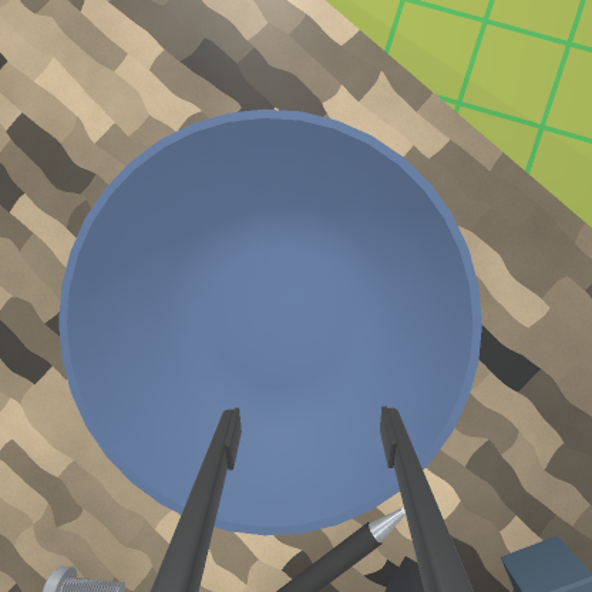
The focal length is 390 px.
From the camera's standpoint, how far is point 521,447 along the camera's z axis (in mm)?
161

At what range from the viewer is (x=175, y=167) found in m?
0.146

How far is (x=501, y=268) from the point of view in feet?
0.533

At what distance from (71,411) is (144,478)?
0.066 metres

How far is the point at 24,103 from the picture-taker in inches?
7.31

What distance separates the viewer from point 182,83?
0.178 meters

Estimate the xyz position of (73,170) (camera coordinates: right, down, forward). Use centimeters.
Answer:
(-10.0, -5.7, 18.3)

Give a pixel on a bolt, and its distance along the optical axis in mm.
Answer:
(78, 589), 170 mm

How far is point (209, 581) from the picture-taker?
17.5 centimetres

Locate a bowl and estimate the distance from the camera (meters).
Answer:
[269, 316], 0.169 meters

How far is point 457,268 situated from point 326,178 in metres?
0.059

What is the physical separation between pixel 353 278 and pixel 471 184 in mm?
65

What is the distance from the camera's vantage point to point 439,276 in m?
0.138

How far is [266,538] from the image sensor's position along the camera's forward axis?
173 mm

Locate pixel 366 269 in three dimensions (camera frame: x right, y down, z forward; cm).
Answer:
(3.0, -1.1, 16.2)

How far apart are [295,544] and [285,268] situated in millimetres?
122
